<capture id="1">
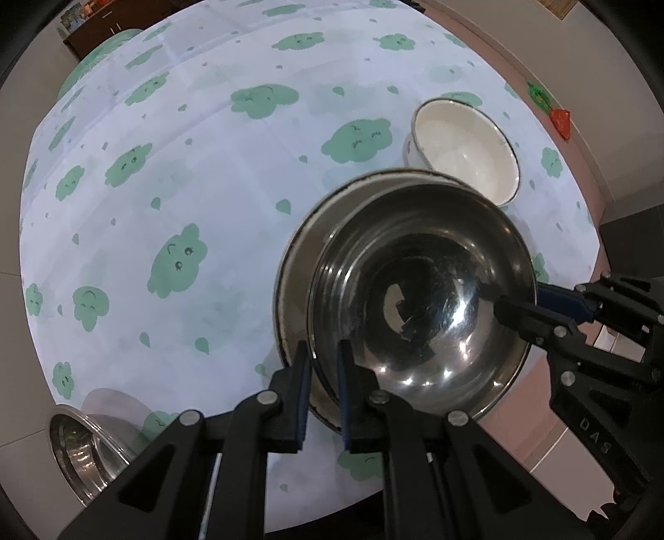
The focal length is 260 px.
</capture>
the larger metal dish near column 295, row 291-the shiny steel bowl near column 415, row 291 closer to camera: The larger metal dish
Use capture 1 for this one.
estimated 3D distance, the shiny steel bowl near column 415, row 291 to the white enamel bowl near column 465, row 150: 17.4 cm
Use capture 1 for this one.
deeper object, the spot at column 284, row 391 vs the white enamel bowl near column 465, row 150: The white enamel bowl near column 465, row 150
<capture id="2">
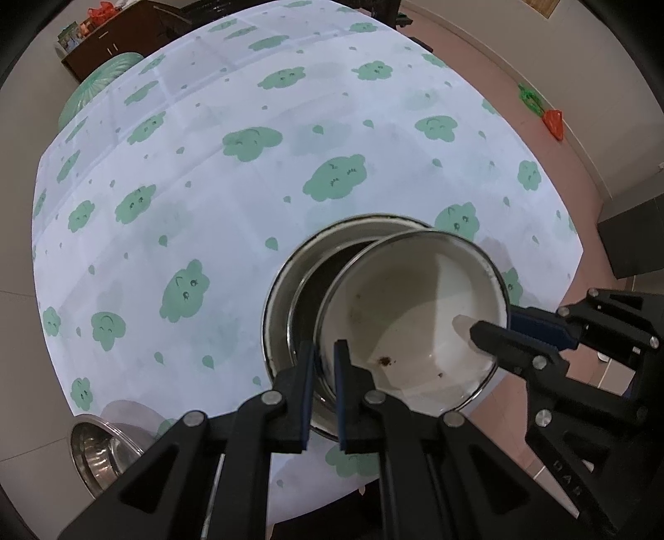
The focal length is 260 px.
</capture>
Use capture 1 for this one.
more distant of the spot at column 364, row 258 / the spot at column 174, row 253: The spot at column 174, row 253
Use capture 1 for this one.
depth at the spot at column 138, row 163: 18.3 cm
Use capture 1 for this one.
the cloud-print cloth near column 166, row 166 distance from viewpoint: 18.5 cm
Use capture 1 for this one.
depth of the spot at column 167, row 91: 19.1 cm
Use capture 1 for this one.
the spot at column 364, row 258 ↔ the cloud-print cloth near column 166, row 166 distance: 20.1 cm
